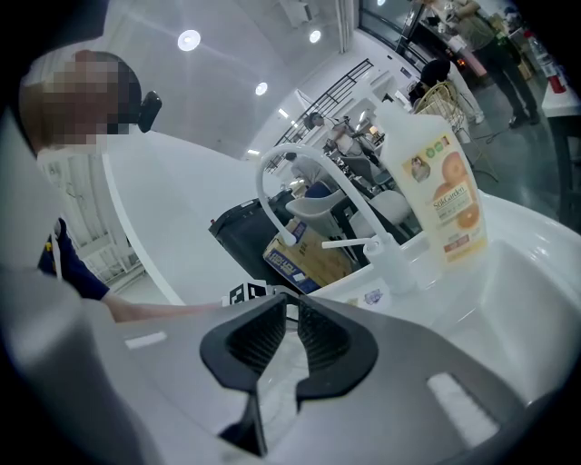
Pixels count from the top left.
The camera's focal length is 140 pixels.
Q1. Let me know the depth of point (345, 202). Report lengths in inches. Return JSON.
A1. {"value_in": 19.2}

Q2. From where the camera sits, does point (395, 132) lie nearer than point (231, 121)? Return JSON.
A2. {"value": true}

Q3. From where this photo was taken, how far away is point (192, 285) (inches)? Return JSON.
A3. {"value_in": 13.4}

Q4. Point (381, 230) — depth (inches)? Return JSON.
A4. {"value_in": 7.5}

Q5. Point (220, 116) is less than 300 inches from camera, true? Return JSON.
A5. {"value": true}

